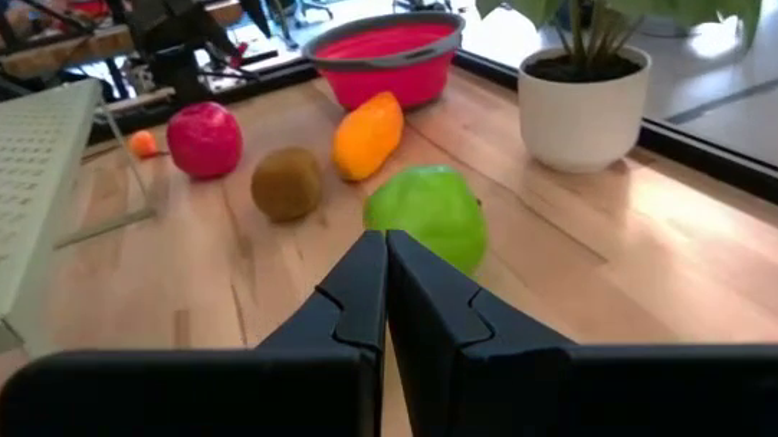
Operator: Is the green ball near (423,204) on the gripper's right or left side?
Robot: Right.
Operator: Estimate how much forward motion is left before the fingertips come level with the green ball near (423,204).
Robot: ~152 mm.
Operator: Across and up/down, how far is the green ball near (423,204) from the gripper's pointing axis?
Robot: 33 mm to the right, 55 mm down.
